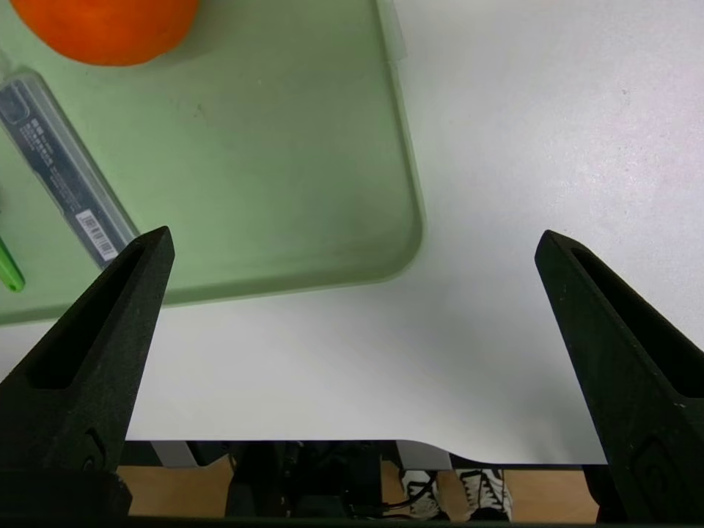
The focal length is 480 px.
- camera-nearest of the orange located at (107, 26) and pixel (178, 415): The orange located at (107, 26).
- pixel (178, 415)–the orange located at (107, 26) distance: 309 millimetres.
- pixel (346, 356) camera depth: 321 millimetres.
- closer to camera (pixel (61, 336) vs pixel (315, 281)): Pixel (61, 336).
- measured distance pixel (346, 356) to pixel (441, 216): 118 millimetres.
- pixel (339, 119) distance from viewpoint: 245 millimetres.
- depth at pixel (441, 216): 262 millimetres.
